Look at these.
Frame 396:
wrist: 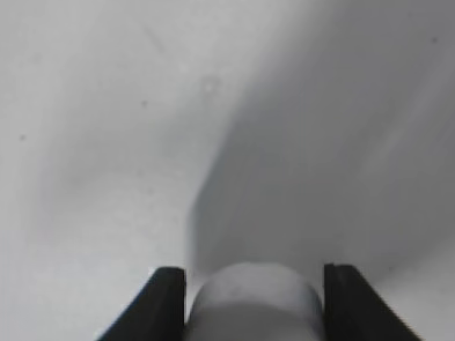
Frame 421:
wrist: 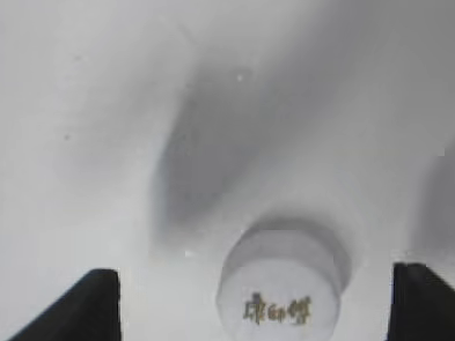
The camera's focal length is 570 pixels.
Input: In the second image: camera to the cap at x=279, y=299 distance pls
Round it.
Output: 5 in
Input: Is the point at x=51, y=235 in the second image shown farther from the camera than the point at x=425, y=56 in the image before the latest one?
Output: Yes
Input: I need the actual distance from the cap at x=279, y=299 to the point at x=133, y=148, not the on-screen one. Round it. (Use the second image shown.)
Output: 2 in
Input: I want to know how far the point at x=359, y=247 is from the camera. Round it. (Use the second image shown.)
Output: 5 in
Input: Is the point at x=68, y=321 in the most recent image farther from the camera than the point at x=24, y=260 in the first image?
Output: No
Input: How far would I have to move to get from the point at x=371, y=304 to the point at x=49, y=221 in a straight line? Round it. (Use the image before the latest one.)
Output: 3 in
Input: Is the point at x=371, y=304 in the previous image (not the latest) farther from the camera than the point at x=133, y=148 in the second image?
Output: No
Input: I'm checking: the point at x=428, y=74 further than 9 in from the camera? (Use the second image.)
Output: No
